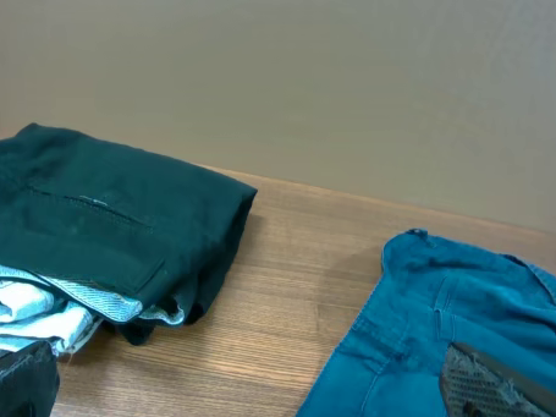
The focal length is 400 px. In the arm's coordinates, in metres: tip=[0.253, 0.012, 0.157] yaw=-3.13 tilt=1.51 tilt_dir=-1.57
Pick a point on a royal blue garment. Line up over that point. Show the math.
Royal blue garment: pixel (460, 294)
Spot straight below the gripper: below the image
Offset right in the image ~ 0.245 m
Offset up in the image ~ 0.246 m
Image right, in the arm's axes = (cos(yaw), sin(yaw)) = (cos(-3.13), sin(-3.13)) = (-1.000, -0.012)
Image up, in the arm's axes = (-sin(yaw), cos(yaw)) = (0.012, -1.000)
Move = offset right * image right + offset up * image up = 0.245 * (-1.000, -0.012) + 0.246 * (0.012, -1.000) = (-0.242, -0.249) m
Goal = tip + move = (0.253, 0.012) + (-0.242, -0.249) = (0.011, -0.237) m
Length of the move = sqrt((-0.242)**2 + (-0.249)**2) = 0.347 m
Already lined up (within 0.02 m)? 0.347 >= 0.02, so no
